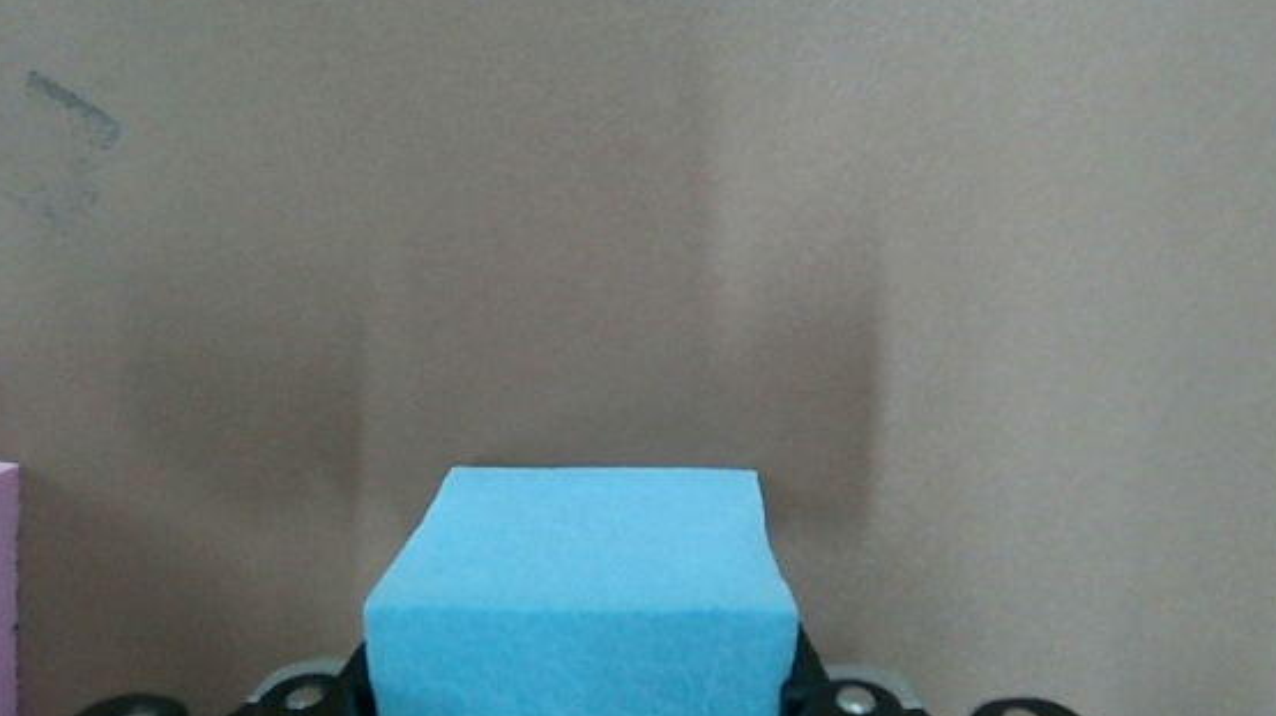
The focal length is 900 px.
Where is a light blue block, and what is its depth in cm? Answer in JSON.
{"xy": [581, 629], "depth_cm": 11.0}
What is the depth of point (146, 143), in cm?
16.9
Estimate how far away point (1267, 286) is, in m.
0.165
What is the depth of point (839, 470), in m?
0.172
